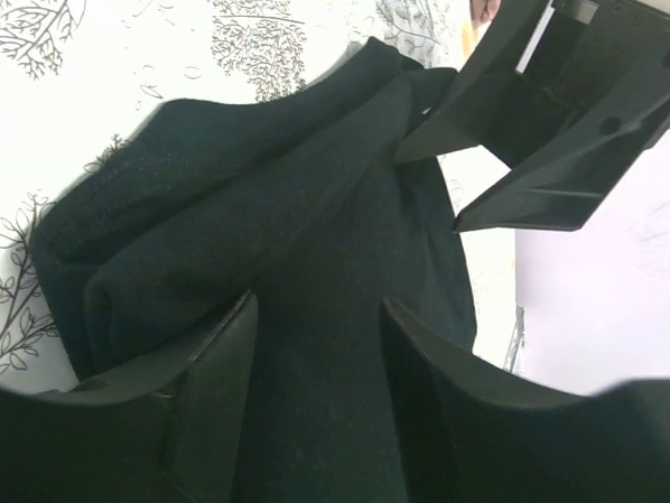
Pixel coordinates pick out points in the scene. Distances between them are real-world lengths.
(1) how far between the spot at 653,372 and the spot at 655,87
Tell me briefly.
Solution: Close to 30.1 inches.
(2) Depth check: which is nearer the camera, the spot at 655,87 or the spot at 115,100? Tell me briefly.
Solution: Closer: the spot at 115,100
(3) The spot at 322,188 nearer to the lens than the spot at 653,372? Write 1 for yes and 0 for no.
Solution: 1
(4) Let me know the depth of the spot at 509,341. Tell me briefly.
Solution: The depth is 28.4 inches.
